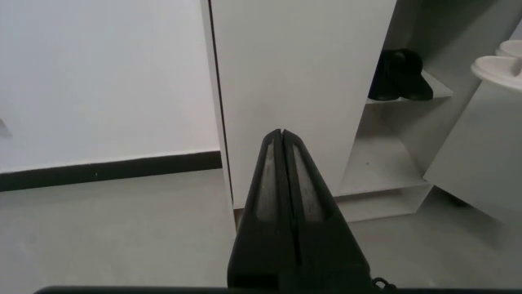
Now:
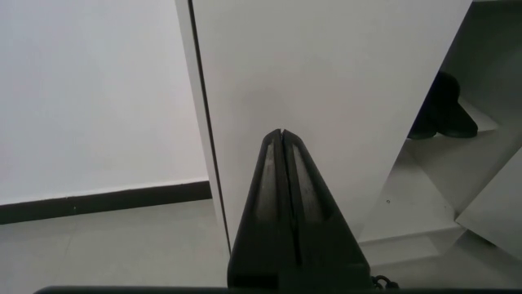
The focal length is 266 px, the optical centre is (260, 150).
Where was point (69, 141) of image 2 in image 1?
[95, 111]
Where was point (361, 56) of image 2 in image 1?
[328, 22]
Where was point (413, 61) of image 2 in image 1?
[366, 27]
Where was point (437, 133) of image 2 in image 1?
[400, 97]
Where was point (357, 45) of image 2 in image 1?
[324, 13]
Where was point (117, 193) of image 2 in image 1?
[133, 160]
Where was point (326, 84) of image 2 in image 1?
[304, 43]
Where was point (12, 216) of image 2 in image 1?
[42, 180]
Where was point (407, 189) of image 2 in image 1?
[384, 153]
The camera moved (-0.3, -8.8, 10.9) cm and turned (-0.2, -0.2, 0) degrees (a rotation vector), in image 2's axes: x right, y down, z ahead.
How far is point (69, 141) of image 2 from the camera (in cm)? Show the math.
In image 1: (95, 111)
Lens distortion: small
Corrected for the turn = (95, 111) rotated by (0.2, 0.2, 0) degrees = (96, 110)
Shift in y = 110 - 141 = -31 px
Pixels from centre = 110 - 150 = -40 px
Depth = (focal length · move down - pixels from centre · move ahead) / shift = (266 · (-8.8) - (-40) · 10.9) / (-31) = (-2340.8 - (-436)) / (-31) = -1904.8 / (-31) = 61.4 cm
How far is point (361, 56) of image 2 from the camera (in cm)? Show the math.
In image 1: (328, 22)
Lens distortion: small
Corrected for the turn = (328, 22) rotated by (0.2, 0.2, 0) degrees = (329, 21)
Shift in y = 21 - 56 = -35 px
Pixels from centre = 21 - 150 = -129 px
Depth = (focal length · move down - pixels from centre · move ahead) / shift = (266 · (-8.8) - (-129) · 10.9) / (-35) = (-2340.8 - (-1406.1)) / (-35) = -934.7 / (-35) = 26.7 cm
